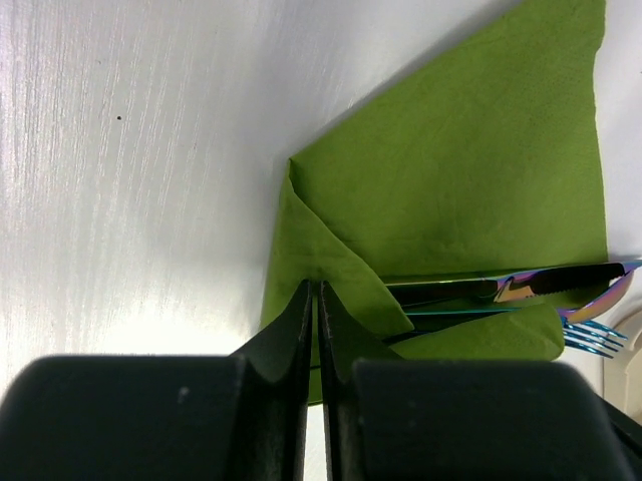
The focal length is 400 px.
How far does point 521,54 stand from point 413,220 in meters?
0.068

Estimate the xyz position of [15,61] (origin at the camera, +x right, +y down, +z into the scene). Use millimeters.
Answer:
(-75, -44, 95)

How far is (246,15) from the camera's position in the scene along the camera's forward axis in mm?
105

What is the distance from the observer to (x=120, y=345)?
14.8 centimetres

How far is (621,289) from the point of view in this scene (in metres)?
0.212

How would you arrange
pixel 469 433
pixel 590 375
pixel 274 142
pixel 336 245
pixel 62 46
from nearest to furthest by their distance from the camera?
1. pixel 469 433
2. pixel 62 46
3. pixel 274 142
4. pixel 336 245
5. pixel 590 375

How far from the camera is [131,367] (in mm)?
34

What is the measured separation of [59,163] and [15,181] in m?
0.013

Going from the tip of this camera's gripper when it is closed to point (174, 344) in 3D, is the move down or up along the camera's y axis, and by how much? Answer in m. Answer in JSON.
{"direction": "down", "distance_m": 0.022}

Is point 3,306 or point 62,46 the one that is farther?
point 3,306

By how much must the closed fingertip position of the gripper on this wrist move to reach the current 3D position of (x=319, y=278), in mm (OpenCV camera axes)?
(2, -5, 2)

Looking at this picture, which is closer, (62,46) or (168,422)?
(168,422)

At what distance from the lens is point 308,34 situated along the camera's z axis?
11.2 cm

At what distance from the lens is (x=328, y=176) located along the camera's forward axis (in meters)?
0.135

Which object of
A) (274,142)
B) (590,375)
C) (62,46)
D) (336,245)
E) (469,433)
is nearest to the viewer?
(469,433)

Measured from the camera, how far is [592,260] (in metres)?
0.211

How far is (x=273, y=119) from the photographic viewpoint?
12.2 centimetres

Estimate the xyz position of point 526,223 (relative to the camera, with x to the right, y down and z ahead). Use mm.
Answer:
(93, -9, 177)

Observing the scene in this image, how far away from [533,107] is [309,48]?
9.0 centimetres

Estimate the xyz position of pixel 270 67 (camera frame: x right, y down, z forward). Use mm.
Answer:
(-15, -51, 114)

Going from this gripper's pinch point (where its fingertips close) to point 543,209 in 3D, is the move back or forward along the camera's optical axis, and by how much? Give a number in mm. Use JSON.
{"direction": "forward", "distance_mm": 28}

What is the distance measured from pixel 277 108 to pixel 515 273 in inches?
5.53

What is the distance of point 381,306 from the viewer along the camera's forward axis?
16.6cm

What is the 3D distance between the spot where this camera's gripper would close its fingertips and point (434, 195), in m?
0.060

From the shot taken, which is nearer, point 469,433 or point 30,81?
point 469,433

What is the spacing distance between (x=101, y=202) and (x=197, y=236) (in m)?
0.031

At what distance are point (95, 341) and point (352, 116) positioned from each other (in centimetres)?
12.2
